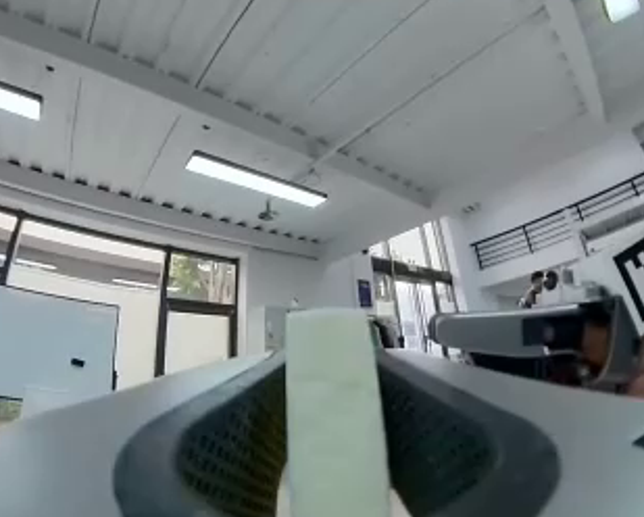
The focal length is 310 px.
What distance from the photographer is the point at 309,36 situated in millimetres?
1500

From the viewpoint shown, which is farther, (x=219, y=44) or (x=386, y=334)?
(x=386, y=334)

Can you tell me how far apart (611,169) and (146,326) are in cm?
924.3

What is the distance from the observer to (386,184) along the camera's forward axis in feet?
9.745

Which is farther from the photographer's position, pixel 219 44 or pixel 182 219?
pixel 182 219

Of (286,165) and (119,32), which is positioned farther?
(286,165)

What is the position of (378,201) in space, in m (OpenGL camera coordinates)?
(0.660, 0.660, -3.584)

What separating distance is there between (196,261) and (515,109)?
3854 mm

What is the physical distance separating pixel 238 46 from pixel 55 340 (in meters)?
2.703

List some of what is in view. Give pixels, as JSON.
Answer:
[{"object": "food", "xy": [336, 424]}]

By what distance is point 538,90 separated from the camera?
1957mm

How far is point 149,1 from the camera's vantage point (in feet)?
3.806

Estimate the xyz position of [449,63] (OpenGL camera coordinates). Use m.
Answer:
(0.853, 1.257, -1.728)

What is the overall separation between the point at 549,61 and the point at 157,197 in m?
3.810

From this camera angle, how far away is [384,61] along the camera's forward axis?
1702 millimetres

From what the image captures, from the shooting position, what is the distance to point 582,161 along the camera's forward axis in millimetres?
5974

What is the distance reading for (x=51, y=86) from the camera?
1.550 meters

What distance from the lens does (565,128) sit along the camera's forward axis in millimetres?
2342
